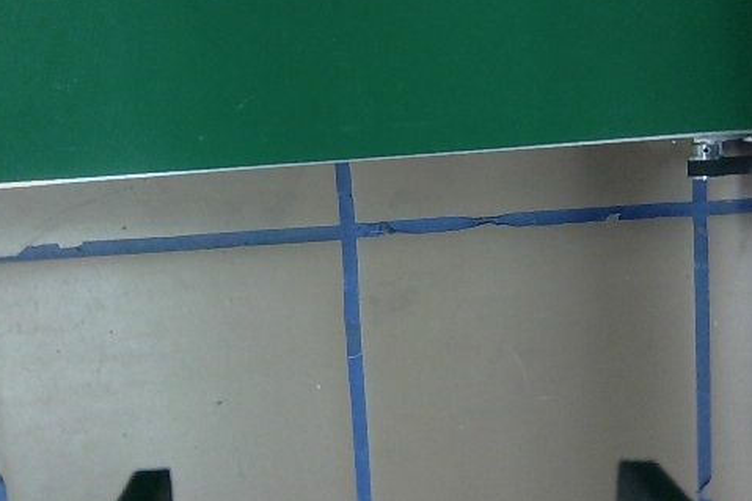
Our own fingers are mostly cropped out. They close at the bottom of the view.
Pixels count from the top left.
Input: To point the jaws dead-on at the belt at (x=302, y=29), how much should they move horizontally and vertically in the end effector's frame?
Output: left by 31 millimetres / up by 133 millimetres
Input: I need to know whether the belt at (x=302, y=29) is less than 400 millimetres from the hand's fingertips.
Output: yes
